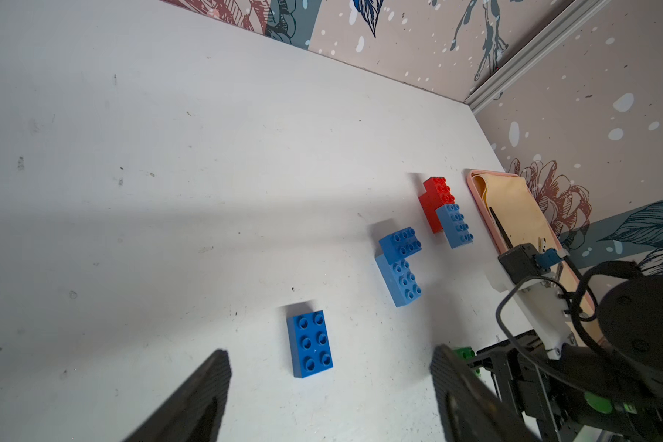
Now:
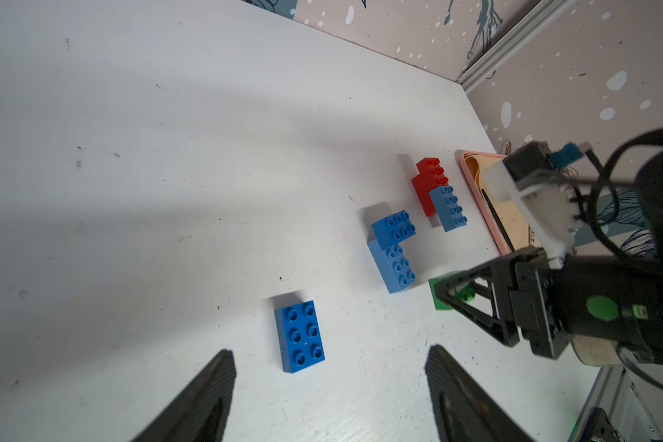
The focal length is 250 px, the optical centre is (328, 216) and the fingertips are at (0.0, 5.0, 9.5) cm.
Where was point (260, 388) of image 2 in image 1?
[272, 392]
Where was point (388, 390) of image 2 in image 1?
[394, 401]
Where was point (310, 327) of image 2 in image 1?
[319, 335]
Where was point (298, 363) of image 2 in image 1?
[307, 369]
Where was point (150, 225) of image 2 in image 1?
[178, 237]
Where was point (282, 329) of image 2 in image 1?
[294, 336]
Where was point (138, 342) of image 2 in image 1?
[165, 342]
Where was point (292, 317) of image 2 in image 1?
[303, 325]
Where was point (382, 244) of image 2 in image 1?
[389, 259]
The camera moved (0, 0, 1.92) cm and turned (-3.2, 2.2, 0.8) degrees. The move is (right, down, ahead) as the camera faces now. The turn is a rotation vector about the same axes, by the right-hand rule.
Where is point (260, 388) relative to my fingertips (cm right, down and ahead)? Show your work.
Same point in image 1: (272, 392)
Lens distortion: small, but non-square pixels can throw off triangulation
Depth ~ 20.0 cm
Right of the camera ~ -5.4 cm
Down from the camera ~ 13.0 cm
Offset = (right, down, depth) - fingertips = (-5.4, 13.0, 20.0) - (0.0, 5.0, 9.5) = (-5.4, 8.0, 10.5) cm
Is that point where the fingertips would close? no
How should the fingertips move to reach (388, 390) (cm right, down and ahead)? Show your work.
Same point in image 1: (394, 401)
Lens distortion: small
Without the rotation = (394, 401) rotated by (3.2, -2.2, -0.8) degrees = (384, 378)
Parallax in y = 378 - 390 = -12 px
Pixels from centre = 378 - 216 = 162 px
Depth = (focal length * move down - pixels from centre * move ahead) / parallax = (250 * 0 - 162 * 1.92) / (-12) = (0 - 311.04) / (-12) = -311.04 / (-12) = 25.9 cm
Right of the camera ~ 6.3 cm
Down from the camera ~ 16.9 cm
Offset = (right, down, depth) - fingertips = (6.3, 16.9, 25.9) - (0.0, 5.0, 9.5) = (6.3, 11.9, 16.4) cm
Is that point where the fingertips would close? no
